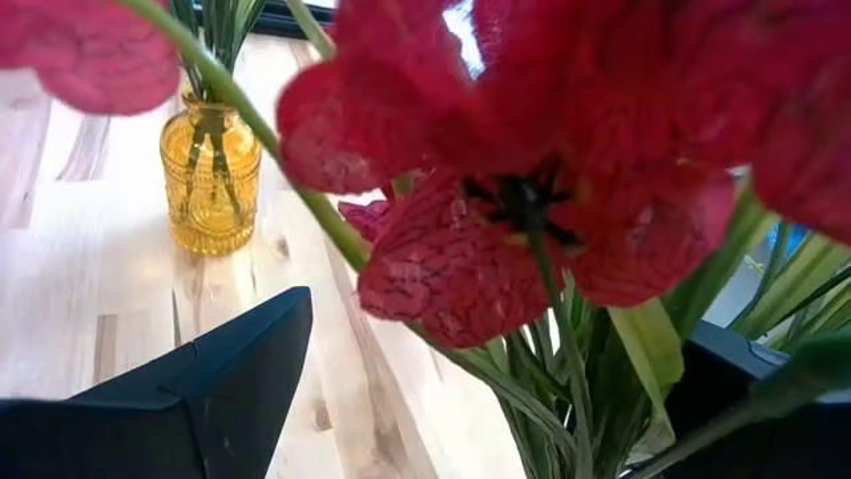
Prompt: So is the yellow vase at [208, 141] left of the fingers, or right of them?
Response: left

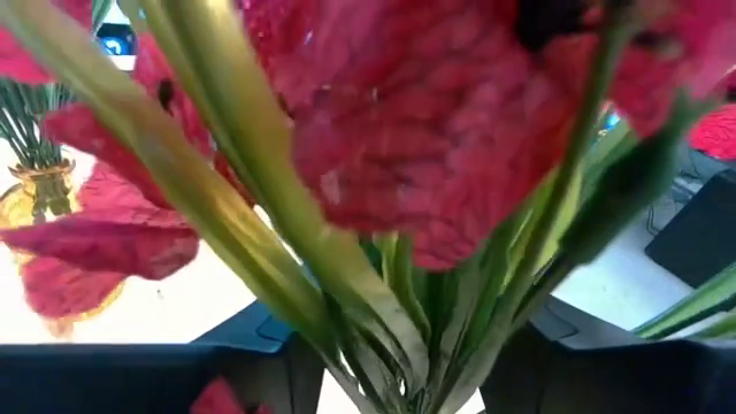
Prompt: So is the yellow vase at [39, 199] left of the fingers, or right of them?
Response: left

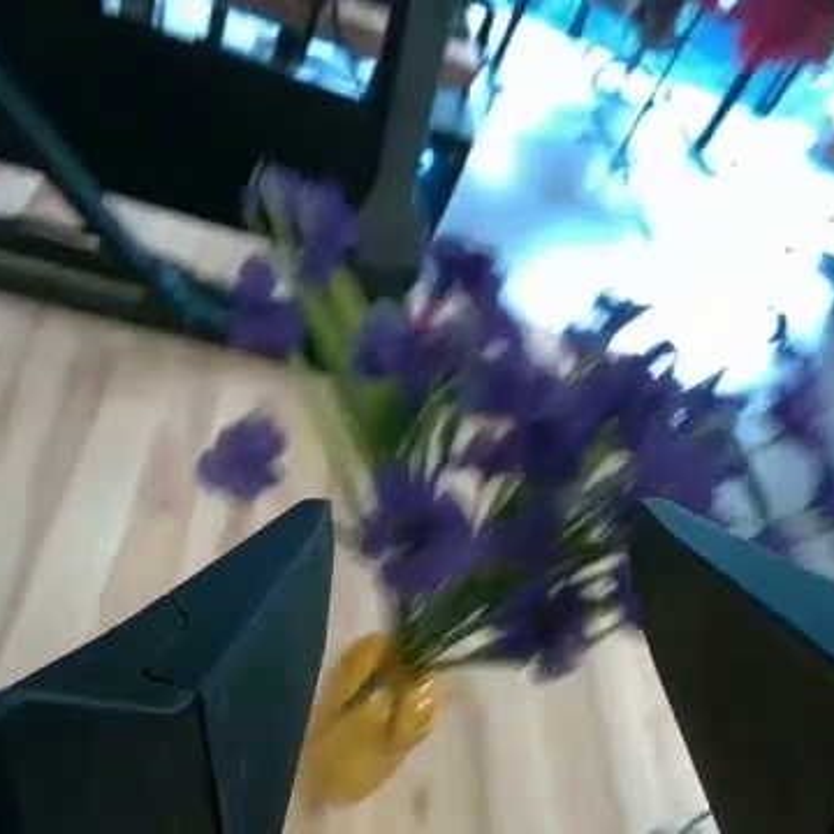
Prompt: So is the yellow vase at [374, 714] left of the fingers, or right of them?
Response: left

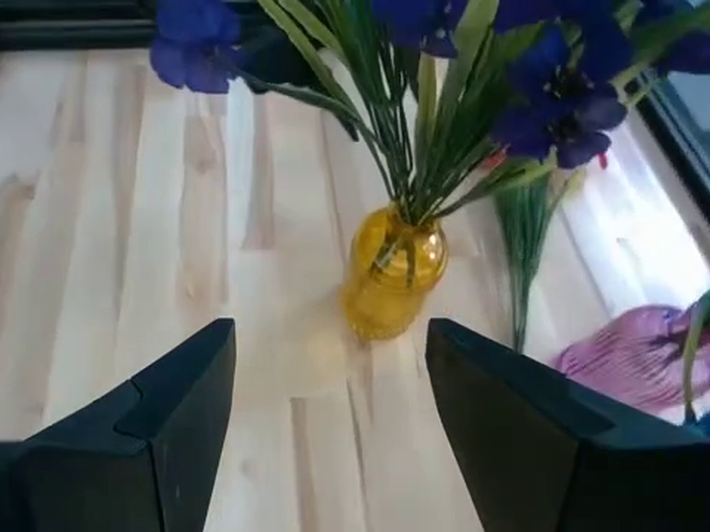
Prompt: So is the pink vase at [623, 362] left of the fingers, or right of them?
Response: right

